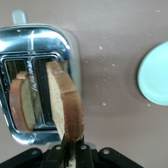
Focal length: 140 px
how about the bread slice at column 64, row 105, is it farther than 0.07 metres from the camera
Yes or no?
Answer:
yes
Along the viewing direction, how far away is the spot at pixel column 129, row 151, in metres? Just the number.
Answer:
0.522
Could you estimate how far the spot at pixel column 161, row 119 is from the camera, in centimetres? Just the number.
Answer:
47.4
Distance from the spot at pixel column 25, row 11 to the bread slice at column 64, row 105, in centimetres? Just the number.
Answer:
36.0
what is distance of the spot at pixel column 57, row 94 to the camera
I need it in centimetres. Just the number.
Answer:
13.7
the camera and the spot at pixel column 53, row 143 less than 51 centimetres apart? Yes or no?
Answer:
yes
